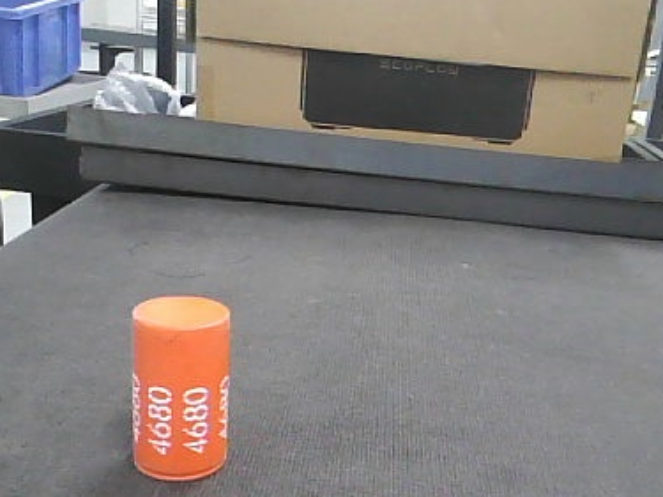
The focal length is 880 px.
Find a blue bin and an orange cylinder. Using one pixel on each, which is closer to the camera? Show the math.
Blue bin: pixel (15, 48), depth ~ 147.5 cm
Orange cylinder: pixel (182, 389), depth ~ 39.5 cm
Comparison: 39.5 < 147.5
Answer: orange cylinder
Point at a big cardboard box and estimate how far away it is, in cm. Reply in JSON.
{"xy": [426, 45], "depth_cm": 88.8}
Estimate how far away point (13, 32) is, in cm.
146.7
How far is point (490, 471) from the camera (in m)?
0.449
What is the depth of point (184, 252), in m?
0.750
